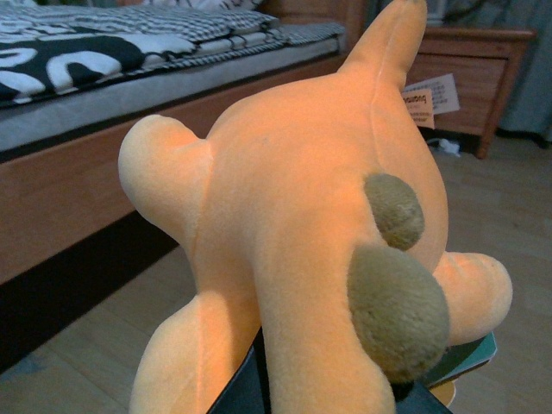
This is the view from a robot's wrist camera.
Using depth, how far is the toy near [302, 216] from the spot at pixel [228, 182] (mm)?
44 mm
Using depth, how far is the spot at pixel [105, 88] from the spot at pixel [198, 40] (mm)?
291 mm
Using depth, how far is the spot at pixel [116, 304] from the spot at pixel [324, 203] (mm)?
864 mm
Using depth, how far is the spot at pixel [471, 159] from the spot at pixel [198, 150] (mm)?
1653 mm
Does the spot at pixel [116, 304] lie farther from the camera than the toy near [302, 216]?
yep
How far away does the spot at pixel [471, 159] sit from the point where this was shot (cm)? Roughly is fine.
150 cm
